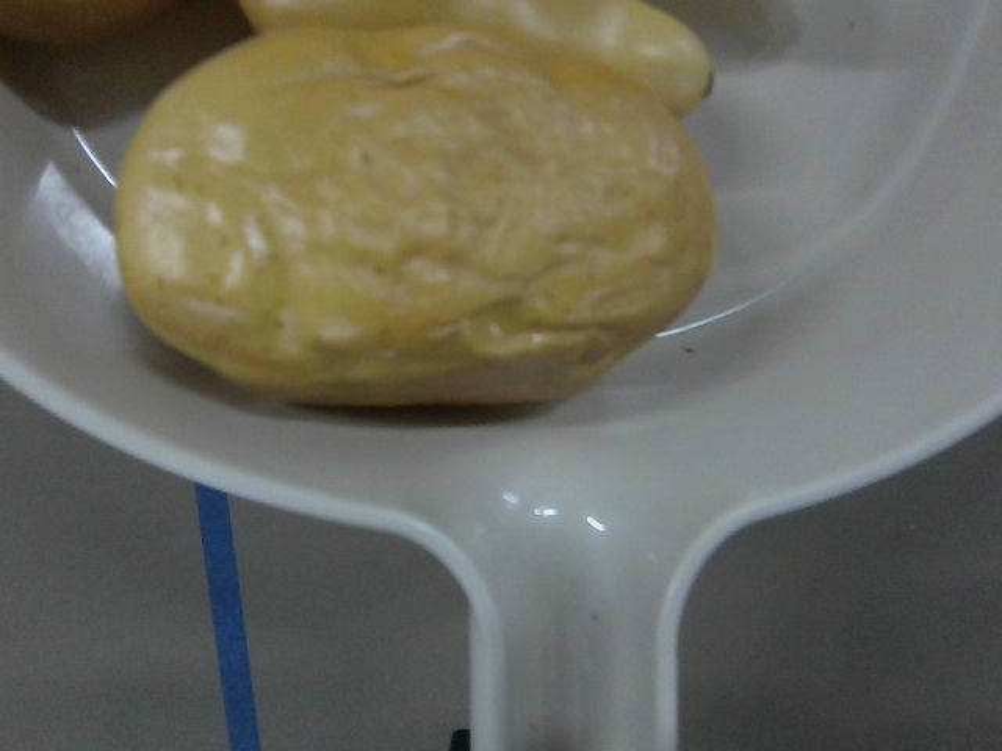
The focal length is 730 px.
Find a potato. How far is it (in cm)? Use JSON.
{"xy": [412, 215], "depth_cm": 9.9}
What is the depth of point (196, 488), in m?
0.232
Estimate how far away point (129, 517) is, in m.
0.232
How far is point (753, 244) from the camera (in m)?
0.163
